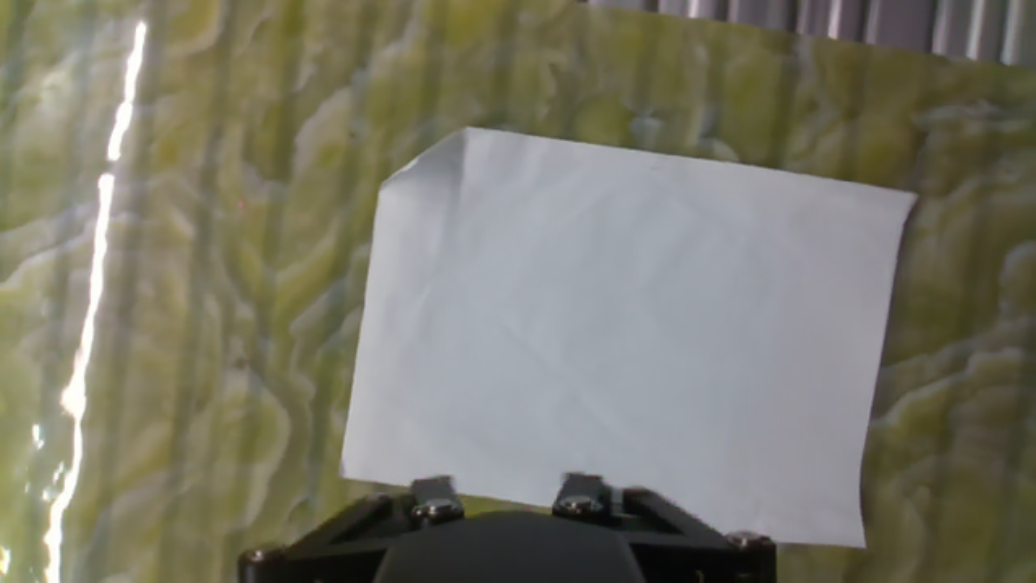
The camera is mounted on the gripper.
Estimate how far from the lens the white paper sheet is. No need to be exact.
41 cm.
